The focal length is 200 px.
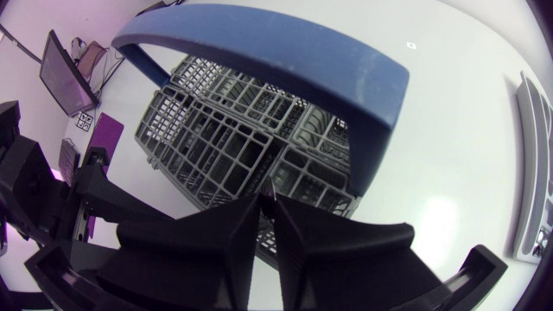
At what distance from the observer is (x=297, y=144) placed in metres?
0.13

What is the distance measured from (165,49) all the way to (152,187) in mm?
401

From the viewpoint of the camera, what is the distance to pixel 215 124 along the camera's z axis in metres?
0.15

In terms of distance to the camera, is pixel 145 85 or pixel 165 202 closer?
pixel 165 202

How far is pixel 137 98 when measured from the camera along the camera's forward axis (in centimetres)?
42.4

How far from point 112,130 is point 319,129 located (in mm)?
557

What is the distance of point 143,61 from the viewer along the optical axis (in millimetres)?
153

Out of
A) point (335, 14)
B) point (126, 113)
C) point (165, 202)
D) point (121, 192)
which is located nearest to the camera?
point (121, 192)

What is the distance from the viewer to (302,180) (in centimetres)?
12.0

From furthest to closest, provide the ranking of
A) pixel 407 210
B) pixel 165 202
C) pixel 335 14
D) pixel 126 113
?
1. pixel 126 113
2. pixel 335 14
3. pixel 165 202
4. pixel 407 210

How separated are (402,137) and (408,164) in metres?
0.04

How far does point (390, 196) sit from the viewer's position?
0.20 metres

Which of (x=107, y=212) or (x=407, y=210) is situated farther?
(x=407, y=210)

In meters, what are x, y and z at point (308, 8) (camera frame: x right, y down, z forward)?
(0.088, -0.300, 0.346)

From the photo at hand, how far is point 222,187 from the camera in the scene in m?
0.13

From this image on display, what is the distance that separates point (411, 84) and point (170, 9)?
310mm

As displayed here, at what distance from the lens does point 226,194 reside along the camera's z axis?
0.13 m

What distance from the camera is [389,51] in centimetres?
25.7

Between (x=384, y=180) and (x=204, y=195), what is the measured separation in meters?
0.20

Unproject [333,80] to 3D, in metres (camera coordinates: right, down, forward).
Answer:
(0.012, -0.012, 0.034)

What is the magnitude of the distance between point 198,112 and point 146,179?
0.25 metres

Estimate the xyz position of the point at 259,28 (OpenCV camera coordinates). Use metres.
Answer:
(-0.002, -0.027, 0.040)
